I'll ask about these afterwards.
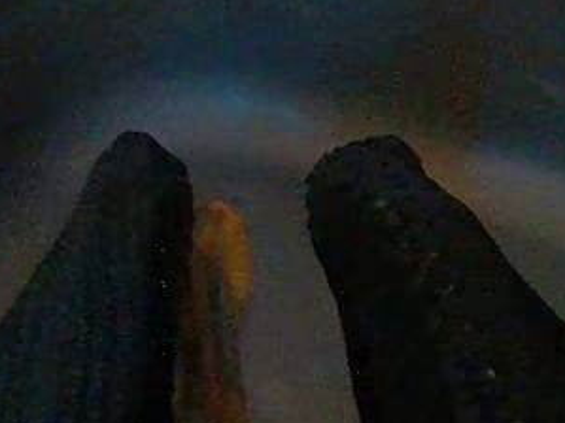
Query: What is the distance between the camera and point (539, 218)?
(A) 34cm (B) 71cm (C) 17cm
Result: A
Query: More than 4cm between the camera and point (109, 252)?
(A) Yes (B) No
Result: A
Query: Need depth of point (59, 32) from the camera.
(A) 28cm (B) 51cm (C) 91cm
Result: A
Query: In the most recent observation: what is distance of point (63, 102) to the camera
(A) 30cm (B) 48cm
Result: A
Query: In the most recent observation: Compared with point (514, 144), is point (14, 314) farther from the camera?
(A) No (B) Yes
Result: A
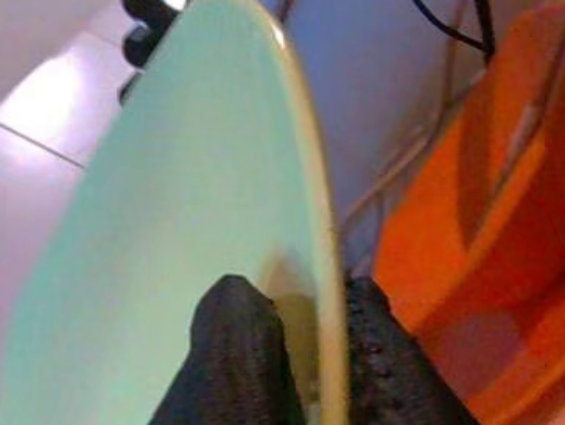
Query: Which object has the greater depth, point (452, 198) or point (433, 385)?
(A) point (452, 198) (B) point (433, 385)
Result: A
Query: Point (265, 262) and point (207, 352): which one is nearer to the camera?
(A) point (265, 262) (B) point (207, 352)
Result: B
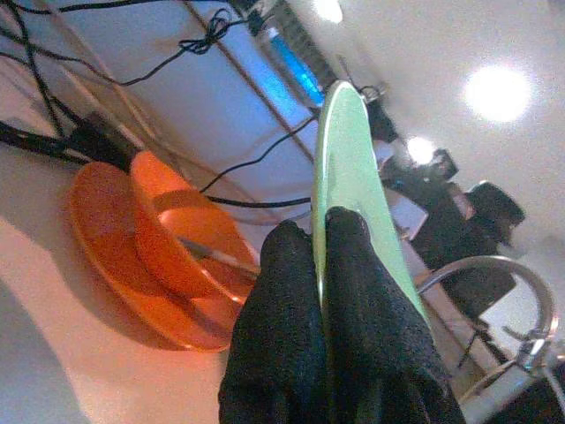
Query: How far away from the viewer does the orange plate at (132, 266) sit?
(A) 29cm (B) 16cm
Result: A
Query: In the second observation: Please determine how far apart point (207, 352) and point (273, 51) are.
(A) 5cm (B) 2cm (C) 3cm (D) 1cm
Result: A
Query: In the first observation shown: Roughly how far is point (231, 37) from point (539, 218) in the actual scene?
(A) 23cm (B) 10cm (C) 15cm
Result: C
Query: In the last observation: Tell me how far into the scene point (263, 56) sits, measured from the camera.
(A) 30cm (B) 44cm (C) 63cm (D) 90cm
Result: B
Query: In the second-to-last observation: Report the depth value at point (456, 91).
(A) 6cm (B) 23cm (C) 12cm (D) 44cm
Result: D
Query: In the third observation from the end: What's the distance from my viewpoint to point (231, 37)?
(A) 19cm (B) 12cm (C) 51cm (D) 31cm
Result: D
